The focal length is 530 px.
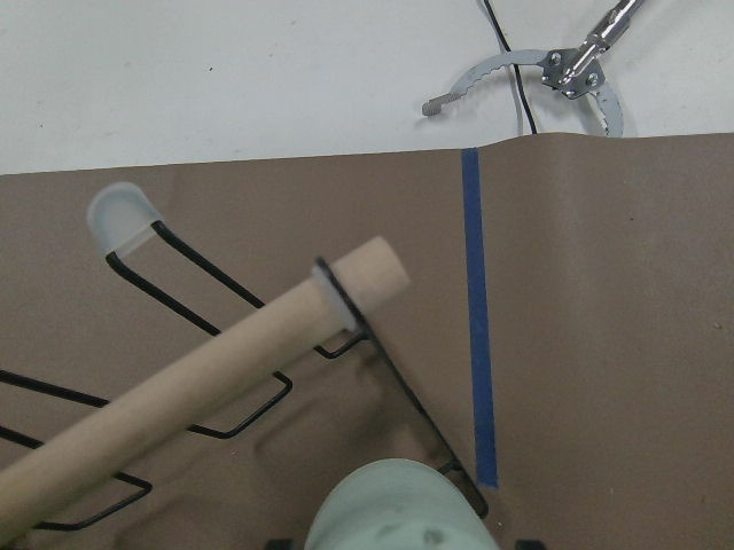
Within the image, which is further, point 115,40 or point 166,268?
point 115,40

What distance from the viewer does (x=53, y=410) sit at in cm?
30.8

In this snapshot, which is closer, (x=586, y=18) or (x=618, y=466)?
(x=618, y=466)

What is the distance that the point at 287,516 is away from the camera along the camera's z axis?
0.882 ft

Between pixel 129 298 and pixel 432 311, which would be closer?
pixel 432 311

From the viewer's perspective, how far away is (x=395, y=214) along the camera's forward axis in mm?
323

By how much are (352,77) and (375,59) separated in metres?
0.029

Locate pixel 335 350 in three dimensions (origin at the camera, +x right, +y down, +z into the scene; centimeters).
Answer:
(-1.8, 4.0, 29.7)

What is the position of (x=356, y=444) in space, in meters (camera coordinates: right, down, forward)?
(-0.006, 0.086, 0.277)

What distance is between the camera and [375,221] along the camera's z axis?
12.72 inches

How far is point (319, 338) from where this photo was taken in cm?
12.3

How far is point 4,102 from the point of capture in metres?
0.555

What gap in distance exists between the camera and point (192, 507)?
27.7 cm

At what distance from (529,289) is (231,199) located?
0.629 feet

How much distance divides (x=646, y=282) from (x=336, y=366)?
0.174 m

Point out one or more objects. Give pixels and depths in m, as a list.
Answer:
- cup [403,511]: 0.146 m
- wooden dowel [205,390]: 0.119 m

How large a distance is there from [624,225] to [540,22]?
29.1 centimetres

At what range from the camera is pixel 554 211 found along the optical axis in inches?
12.14
